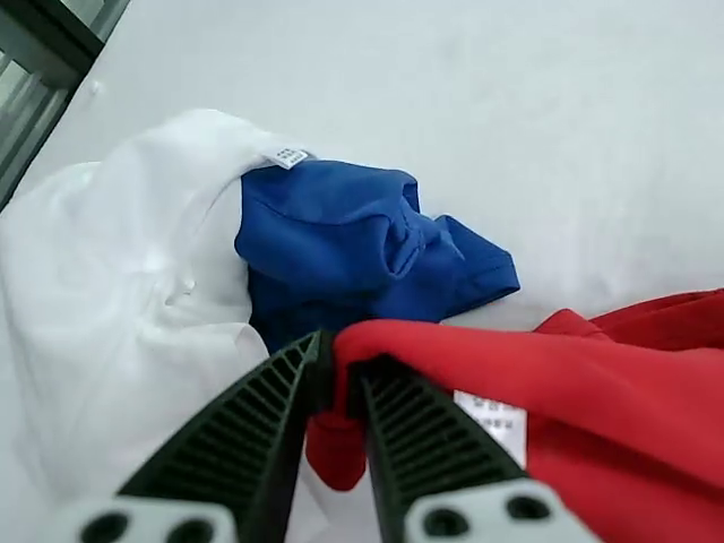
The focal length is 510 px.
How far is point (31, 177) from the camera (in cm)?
38.6
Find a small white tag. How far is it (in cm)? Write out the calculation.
Position in the image: (285, 157)
Edges: (268, 158), (304, 158)
Span in pixels = 304 - 268 = 36 px
Actual span ~ 1.5 cm
Distance from the camera = focal length * actual span / span in pixels = 510 * 1.5 / 36 = 21.2 cm
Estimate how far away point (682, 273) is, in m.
0.210
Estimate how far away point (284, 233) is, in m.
0.203
